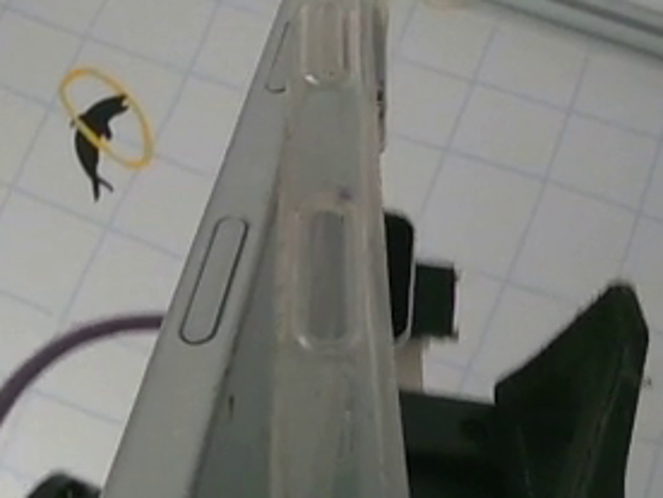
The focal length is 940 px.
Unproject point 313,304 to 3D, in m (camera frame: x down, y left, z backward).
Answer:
(0.005, 0.002, -0.084)

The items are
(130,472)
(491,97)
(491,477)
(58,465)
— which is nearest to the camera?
(130,472)

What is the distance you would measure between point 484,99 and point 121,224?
0.33 m

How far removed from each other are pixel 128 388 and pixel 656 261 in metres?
0.45

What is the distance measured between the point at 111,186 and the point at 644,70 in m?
0.48

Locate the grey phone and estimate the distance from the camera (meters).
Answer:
(198, 333), 0.093 meters

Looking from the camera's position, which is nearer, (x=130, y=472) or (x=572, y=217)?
(x=130, y=472)

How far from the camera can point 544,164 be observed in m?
0.80

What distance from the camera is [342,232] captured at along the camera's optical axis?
89mm

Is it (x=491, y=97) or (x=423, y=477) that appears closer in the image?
(x=423, y=477)

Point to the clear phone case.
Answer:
(342,345)

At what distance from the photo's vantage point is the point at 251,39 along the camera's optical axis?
844mm

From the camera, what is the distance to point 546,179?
80.1 cm

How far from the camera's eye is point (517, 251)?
788 mm

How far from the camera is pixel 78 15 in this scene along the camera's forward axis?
0.86m

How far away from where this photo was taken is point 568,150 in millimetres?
806

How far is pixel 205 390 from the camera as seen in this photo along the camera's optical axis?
0.293 ft

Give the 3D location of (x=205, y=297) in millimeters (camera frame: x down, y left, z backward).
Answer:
(5, 13, -96)

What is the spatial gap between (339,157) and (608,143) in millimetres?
755
